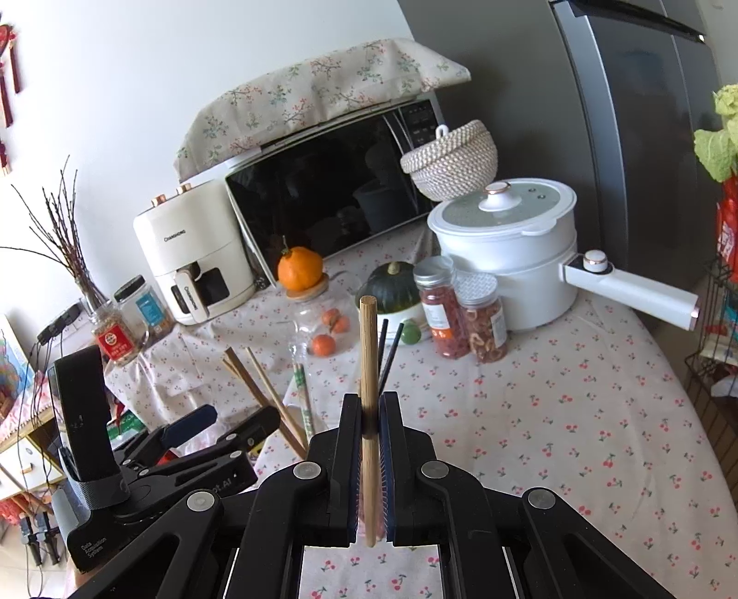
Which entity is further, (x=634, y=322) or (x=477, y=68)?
(x=477, y=68)

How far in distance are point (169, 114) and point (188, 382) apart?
0.73 meters

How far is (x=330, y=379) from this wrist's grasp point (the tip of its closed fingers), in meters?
0.45

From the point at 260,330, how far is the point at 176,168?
0.41 meters

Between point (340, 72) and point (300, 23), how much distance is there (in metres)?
0.44

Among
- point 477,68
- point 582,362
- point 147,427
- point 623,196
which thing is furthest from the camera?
point 147,427

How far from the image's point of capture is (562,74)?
1.462ft

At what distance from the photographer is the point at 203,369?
0.73m

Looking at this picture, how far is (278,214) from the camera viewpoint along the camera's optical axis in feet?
2.09

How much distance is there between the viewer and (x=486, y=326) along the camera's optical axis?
442mm

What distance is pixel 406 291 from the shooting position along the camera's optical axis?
556mm

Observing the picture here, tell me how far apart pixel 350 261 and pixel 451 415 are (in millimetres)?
434

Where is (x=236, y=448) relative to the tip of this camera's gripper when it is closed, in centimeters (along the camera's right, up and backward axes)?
(-8.2, -4.7, -5.4)

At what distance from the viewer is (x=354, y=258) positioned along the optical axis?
2.495 ft

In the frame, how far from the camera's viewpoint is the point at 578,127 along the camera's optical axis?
49.2 cm

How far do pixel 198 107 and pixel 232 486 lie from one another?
96.5 cm

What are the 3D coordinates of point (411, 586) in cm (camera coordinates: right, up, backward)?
(4.0, -27.0, -25.0)

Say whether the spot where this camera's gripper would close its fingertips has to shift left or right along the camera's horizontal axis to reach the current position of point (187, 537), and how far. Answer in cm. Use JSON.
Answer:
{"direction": "left", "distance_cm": 3.8}

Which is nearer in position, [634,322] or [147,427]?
[634,322]

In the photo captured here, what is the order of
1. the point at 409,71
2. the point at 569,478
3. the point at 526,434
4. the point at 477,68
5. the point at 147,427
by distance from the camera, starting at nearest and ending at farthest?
the point at 569,478
the point at 526,434
the point at 409,71
the point at 477,68
the point at 147,427

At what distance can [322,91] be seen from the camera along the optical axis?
0.54 metres

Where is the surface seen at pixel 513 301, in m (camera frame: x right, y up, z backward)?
(0.202, 0.012, -0.455)

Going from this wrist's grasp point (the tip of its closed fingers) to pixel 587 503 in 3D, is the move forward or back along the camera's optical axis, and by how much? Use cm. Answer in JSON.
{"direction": "forward", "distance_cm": 12.1}

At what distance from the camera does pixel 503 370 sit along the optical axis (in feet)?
1.49

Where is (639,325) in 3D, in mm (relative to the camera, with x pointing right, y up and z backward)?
(409, -24, -400)

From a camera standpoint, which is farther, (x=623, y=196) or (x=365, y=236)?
(x=365, y=236)

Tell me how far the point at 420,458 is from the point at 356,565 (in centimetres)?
30.9
